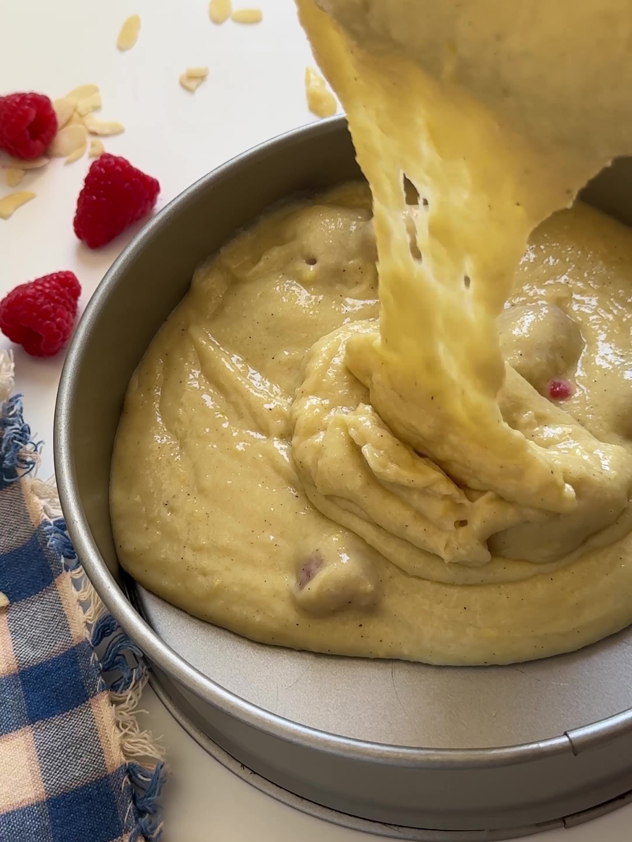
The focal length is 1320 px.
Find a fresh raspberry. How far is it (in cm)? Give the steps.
Pixel: (112, 200)
Endpoints: (83, 240), (136, 168)
Apparent size = √((136 - 83)² + (240 - 168)²) = 89 px
Actual size ≈ 2.3 cm
Distance from the camera = focal length × actual size / apparent size = 1320 × 2.3 / 89 = 34.1 cm
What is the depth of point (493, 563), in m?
0.285
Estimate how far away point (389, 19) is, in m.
0.235
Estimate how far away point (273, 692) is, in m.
0.285
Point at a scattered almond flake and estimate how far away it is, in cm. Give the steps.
Pixel: (318, 94)
Endpoints: (307, 67), (329, 116)
Apparent size = √((329 - 307)² + (116 - 67)²) = 54 px
Actual size ≈ 1.5 cm
Distance from the camera = focal length × actual size / apparent size = 1320 × 1.5 / 54 = 36.7 cm
